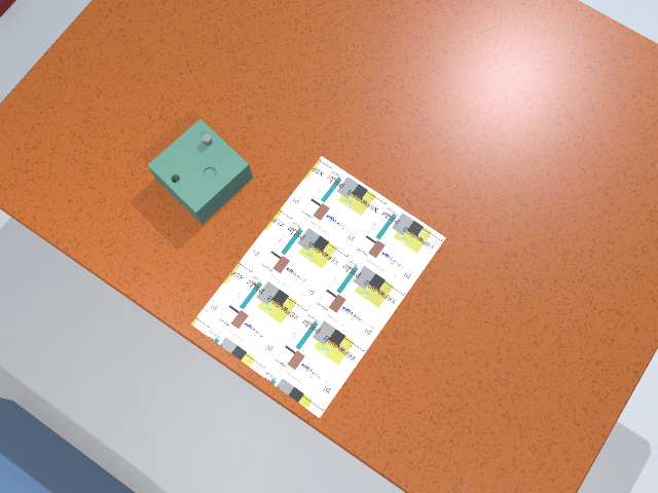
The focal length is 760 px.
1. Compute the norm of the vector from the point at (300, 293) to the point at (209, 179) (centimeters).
about 19.6 cm
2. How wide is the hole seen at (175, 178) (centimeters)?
about 1.2 cm
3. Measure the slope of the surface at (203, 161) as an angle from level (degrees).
about 1 degree
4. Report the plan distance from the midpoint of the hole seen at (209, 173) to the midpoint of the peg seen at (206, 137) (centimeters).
about 4.5 cm
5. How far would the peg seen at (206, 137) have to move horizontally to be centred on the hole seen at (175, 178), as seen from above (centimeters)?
about 6.7 cm
